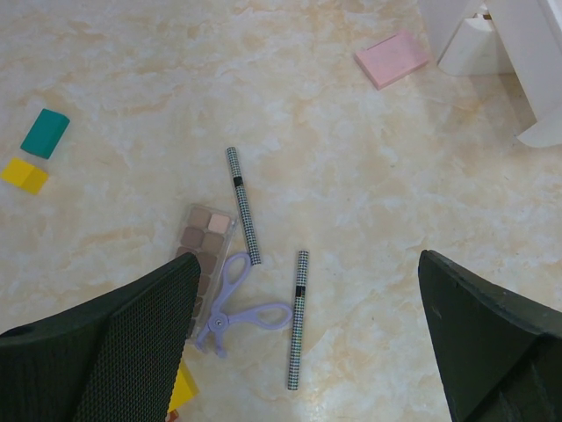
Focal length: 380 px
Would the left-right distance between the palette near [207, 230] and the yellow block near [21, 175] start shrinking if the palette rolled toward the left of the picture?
yes
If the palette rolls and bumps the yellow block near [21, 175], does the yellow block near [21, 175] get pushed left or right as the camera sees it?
left
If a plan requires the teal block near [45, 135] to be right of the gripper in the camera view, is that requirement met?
no
